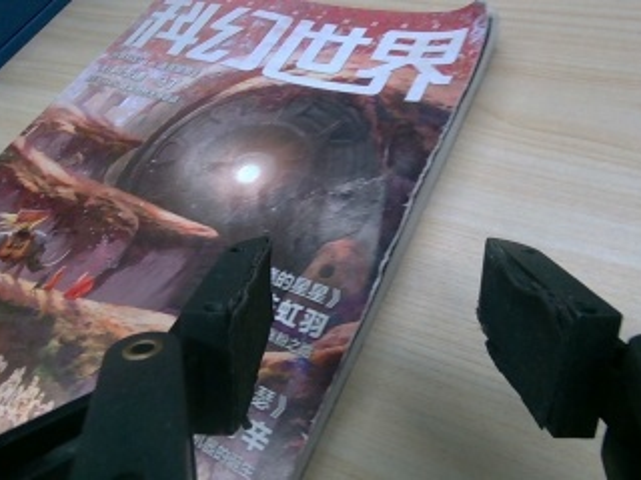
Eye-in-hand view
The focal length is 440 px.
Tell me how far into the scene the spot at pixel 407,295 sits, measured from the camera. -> about 13.9 cm
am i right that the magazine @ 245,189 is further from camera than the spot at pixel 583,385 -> yes
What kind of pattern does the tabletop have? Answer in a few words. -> Pale wood grain
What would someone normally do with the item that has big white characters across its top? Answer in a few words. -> Read it
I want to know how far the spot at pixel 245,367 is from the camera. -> about 7.6 cm
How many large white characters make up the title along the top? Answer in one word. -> Four
